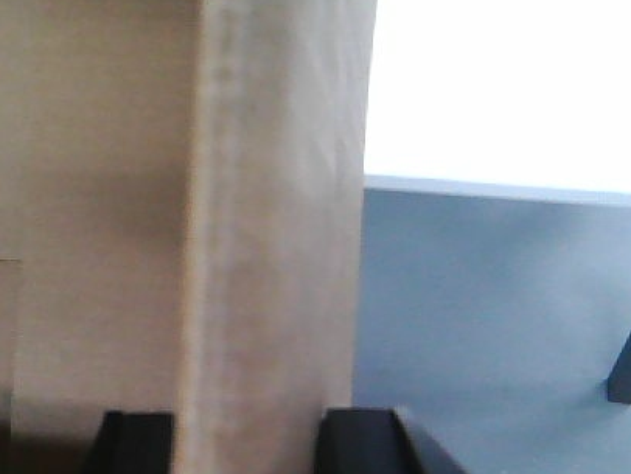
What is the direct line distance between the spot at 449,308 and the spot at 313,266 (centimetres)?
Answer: It's about 119.9cm.
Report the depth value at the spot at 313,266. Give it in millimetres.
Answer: The spot at 313,266 sits about 103mm away.
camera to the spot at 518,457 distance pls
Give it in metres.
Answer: Depth: 1.225m.
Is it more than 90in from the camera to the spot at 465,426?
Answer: No.
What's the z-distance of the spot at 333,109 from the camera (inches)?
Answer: It's about 4.6in away.
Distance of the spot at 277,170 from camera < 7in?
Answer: Yes.
